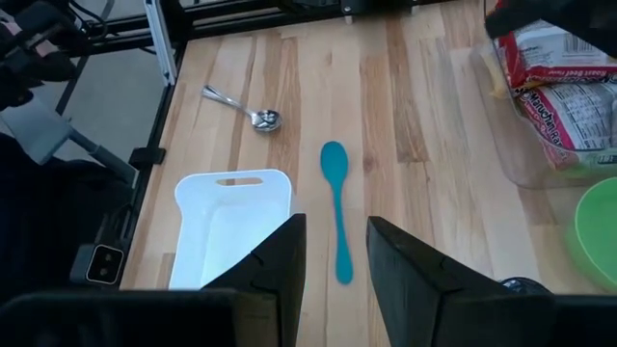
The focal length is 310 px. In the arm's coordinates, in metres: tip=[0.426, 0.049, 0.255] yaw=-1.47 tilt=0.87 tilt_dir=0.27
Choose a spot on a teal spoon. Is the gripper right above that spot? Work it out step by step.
Teal spoon: pixel (336, 208)
Going straight down, the gripper lands at: (366, 304)
Offset right in the picture ≈ -0.028 m
Offset up in the picture ≈ 0.111 m
Picture right, in the arm's axes = (cos(yaw), sin(yaw)) = (cos(-1.47), sin(-1.47)) = (0.101, -0.995)
Picture up, in the arm's axes = (-sin(yaw), cos(yaw)) = (0.995, 0.101)
Move = offset right · picture right + offset up · picture up = -0.028 · (0.101, -0.995) + 0.111 · (0.995, 0.101) = (0.108, 0.039) m
Goal = tip + move = (0.426, 0.049) + (0.108, 0.039) = (0.534, 0.088) m
Length of the move = √(0.108² + 0.039²) = 0.115 m
Lined up (within 0.02 m)? 0.115 ≥ 0.02, so no
